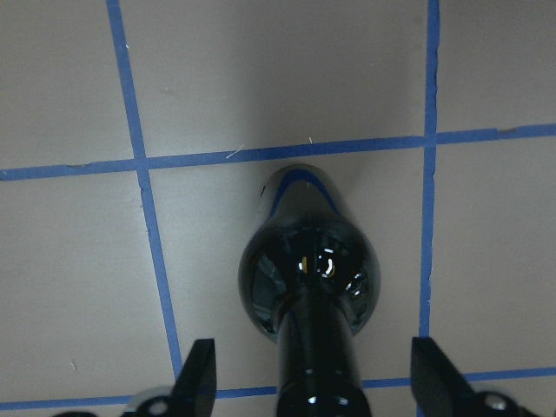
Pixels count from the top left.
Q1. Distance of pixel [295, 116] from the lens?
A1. 12.9in.

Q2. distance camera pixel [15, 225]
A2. 14.0in.

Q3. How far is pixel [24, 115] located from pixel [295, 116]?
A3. 8.8in.

